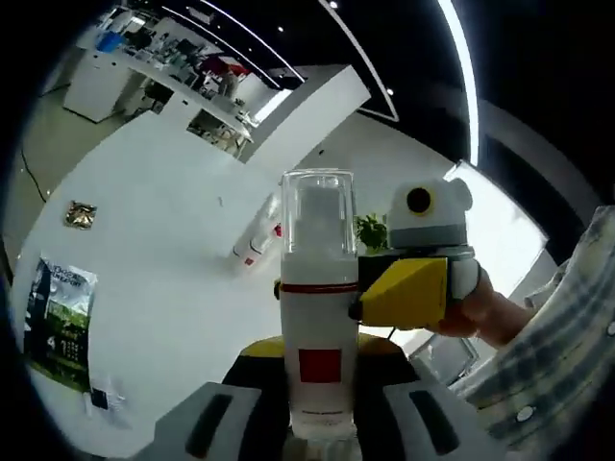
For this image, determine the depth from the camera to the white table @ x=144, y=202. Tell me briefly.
The white table @ x=144, y=202 sits 298 millimeters from the camera.

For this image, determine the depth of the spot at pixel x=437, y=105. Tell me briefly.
The spot at pixel x=437, y=105 sits 1769 millimeters from the camera.

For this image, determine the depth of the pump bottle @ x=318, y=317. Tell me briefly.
The pump bottle @ x=318, y=317 sits 69 millimeters from the camera.

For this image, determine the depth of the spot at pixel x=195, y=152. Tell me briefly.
The spot at pixel x=195, y=152 sits 657 millimeters from the camera.

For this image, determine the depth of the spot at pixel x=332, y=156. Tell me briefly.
The spot at pixel x=332, y=156 sits 3310 millimeters from the camera.

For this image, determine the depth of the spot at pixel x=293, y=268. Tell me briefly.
The spot at pixel x=293, y=268 sits 70 millimeters from the camera.

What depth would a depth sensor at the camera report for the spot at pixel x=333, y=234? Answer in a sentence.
The camera is separated from the spot at pixel x=333, y=234 by 72 millimeters.

